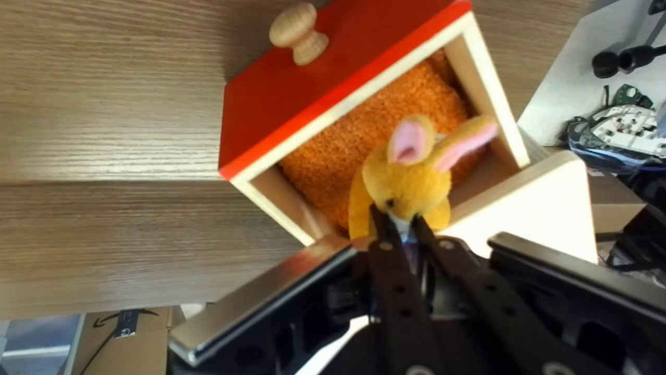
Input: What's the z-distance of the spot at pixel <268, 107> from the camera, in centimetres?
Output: approx. 17.4cm
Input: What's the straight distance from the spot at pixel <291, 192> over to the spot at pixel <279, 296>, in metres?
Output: approx. 0.110m
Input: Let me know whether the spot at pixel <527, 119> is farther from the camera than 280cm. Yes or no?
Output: no
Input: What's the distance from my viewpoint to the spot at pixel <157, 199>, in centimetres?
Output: approx. 29.4cm
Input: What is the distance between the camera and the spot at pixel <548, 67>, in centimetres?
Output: approx. 28.3cm
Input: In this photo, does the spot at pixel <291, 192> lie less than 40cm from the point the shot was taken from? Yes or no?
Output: yes
